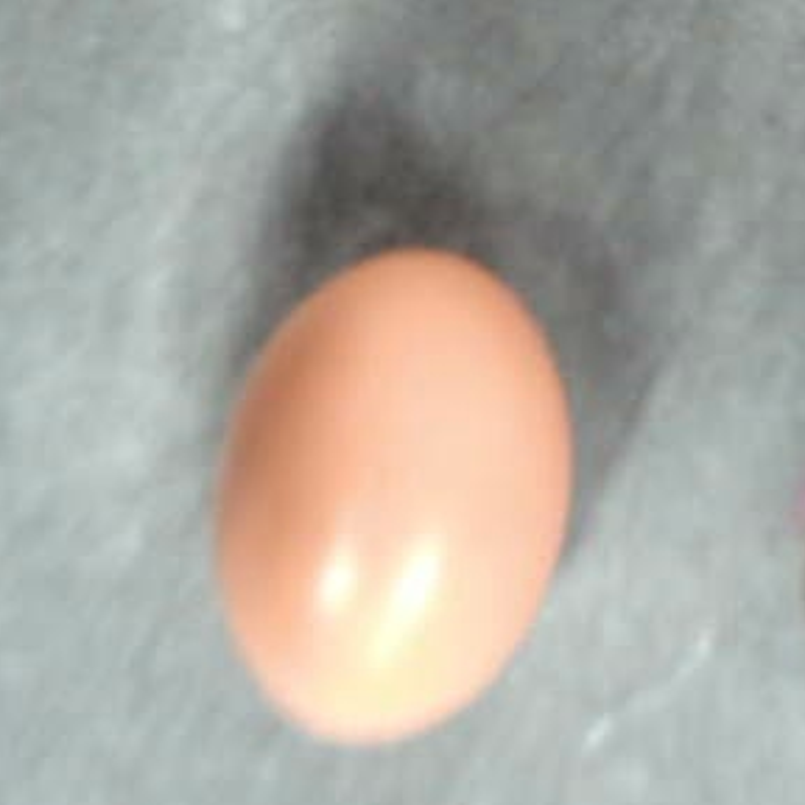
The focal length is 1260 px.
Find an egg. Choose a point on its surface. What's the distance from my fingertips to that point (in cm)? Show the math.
Where the fingertips would meet: at (401, 549), depth ~ 13.4 cm
Egg: at (398, 490), depth ~ 14.5 cm
Ahead = object depth - fingertip depth = 14.5 - 13.4 = 1.1 cm
Right of the fingertips ~ 0.0 cm
Down from the fingertips ~ -0.5 cm
Distance = sqrt(ahead**2 + right**2 + down**2) = sqrt(1.1**2 + 0.0**2 + (-0.5)**2) = 1.2 cm
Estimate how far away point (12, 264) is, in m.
0.184
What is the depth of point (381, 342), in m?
0.148
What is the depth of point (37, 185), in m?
0.183
